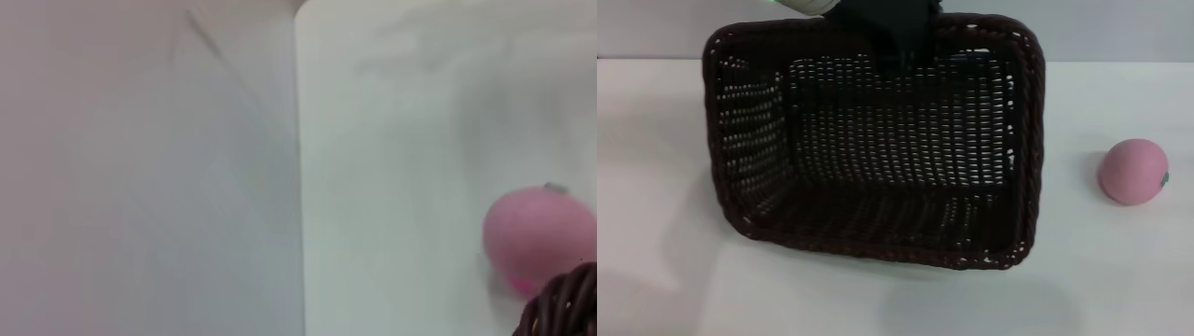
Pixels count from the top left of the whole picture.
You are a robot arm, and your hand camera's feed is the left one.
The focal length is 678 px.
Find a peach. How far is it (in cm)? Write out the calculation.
Pixel: (541, 238)
Opposite edges: (488, 264), (586, 205)
Size in the image = √((586 - 488)² + (264 - 205)²) = 114 px
Real size ≈ 6.4 cm
Depth = focal length × real size / size in the image = 678 × 6.4 / 114 = 38.1 cm
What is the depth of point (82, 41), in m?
0.366
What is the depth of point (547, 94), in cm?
49.7
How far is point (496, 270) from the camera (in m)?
0.443
